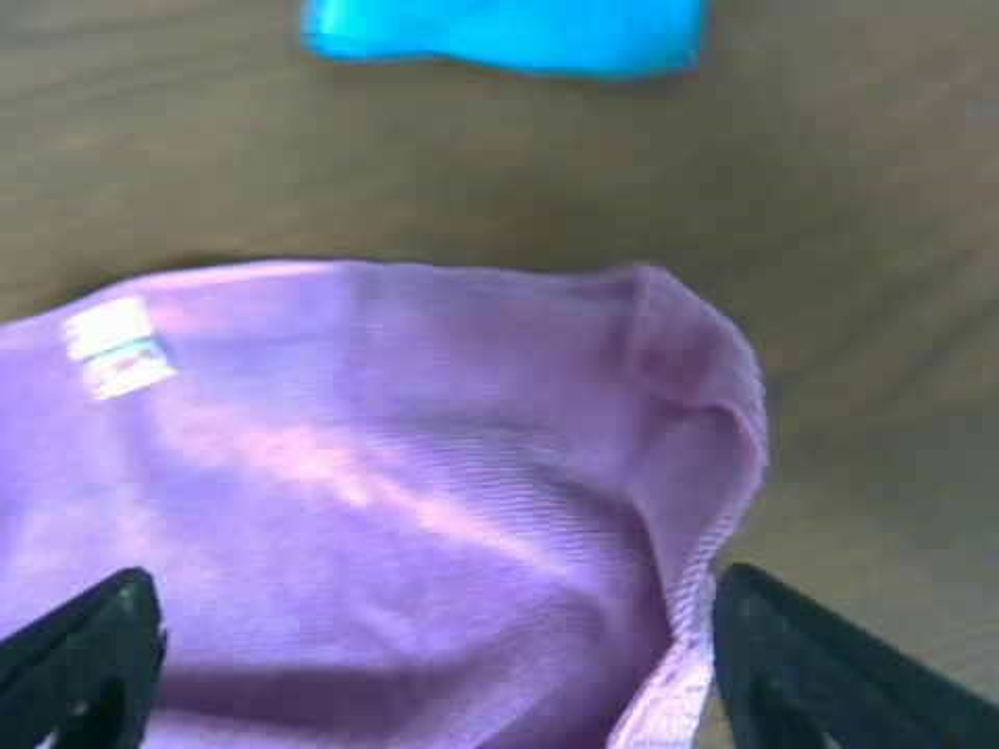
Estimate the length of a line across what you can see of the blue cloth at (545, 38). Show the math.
True size ≈ 14.2 cm
Edges: (304, 38), (698, 38)
Size in the image = 698 − 304 = 394 px
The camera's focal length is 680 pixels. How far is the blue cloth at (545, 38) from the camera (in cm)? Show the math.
Distance from the camera = focal length × true size / size in the image = 680 × 14.2 / 394 = 24.5 cm
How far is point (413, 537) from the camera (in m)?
0.214
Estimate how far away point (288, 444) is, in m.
0.223
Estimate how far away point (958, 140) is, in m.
0.239
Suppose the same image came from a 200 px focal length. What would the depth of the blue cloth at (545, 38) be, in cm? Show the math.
Distance from the camera = focal length × true size / size in the image = 200 × 14.2 / 394 = 7.2 cm
